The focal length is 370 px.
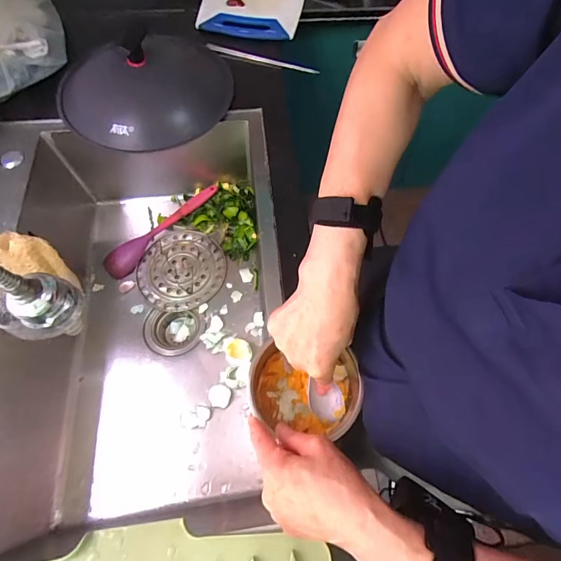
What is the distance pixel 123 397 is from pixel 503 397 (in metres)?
0.623

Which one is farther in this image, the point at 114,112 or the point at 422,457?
the point at 114,112

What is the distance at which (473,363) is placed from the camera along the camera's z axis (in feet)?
0.705

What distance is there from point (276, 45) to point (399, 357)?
69.4 centimetres

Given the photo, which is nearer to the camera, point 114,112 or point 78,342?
point 114,112

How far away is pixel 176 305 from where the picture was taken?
715 mm

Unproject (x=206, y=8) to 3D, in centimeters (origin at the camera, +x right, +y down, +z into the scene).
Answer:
(-14.6, -56.1, 74.1)

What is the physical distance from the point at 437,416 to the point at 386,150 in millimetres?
220

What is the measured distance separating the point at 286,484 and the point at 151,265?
53.6cm

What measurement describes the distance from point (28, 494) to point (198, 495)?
0.770ft

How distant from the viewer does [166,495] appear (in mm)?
587

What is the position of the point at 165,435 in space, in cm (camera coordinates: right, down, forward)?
(-18.2, 25.1, 63.4)

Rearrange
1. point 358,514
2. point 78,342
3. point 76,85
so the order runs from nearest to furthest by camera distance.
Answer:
1. point 358,514
2. point 76,85
3. point 78,342

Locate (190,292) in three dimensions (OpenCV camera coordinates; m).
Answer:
(-0.167, 0.021, 0.723)

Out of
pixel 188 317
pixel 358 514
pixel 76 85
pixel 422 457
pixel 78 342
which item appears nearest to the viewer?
pixel 358 514

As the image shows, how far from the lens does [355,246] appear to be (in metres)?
0.322

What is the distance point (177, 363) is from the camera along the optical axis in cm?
67.9

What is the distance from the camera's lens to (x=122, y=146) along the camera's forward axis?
620 millimetres

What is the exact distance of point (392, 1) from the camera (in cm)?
83.4

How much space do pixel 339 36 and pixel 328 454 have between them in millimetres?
857

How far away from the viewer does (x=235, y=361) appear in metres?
0.655

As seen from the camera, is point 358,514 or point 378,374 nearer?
point 358,514

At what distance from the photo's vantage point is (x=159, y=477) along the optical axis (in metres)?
0.602
